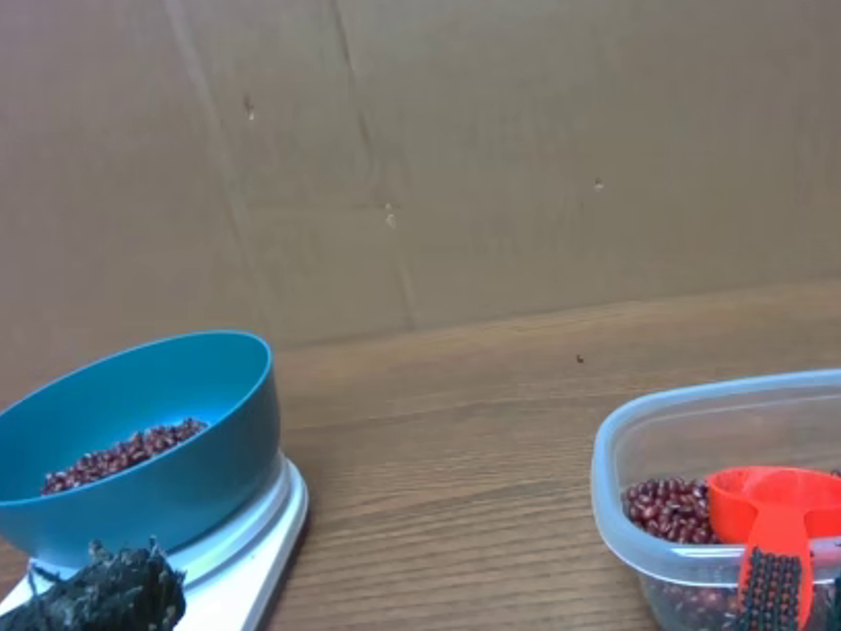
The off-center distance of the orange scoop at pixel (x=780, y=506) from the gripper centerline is 10.0 cm to the right.
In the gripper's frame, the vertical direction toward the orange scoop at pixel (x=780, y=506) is down.
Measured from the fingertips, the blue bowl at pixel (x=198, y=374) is 40.4 cm away.
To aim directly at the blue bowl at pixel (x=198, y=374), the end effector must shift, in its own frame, down.
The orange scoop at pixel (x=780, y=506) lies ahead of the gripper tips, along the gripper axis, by 13.0 cm.
